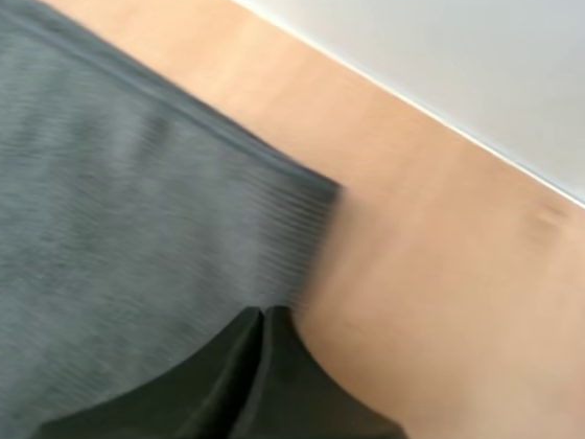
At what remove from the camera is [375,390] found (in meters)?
0.118

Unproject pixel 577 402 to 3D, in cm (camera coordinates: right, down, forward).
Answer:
(8.1, 5.2, 11.1)

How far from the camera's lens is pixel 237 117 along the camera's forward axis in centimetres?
14.4

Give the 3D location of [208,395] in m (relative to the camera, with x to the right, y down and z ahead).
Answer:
(-0.014, 0.028, 0.066)

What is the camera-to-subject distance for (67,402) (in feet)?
0.390

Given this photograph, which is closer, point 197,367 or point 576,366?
point 197,367

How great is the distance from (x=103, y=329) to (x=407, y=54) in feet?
0.414

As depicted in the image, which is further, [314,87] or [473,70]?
[314,87]

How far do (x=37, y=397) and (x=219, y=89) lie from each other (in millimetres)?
112

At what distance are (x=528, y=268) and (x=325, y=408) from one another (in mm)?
91

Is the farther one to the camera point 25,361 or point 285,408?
point 25,361

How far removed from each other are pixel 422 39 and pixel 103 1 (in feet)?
0.416

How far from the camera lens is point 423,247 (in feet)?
0.414

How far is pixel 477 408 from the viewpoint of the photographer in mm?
113

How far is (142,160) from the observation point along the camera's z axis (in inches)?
5.33

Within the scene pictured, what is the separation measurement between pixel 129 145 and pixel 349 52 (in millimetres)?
82

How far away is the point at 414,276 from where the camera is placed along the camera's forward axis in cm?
12.4

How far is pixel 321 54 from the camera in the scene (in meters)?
0.147

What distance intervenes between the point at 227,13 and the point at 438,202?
0.107 metres

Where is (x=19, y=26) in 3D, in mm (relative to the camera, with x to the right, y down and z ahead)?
(-106, -75, 161)

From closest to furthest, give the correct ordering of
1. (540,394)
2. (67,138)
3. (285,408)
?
(285,408), (540,394), (67,138)

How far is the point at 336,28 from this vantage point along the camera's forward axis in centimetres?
13.4

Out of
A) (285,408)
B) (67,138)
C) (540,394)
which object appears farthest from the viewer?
(67,138)
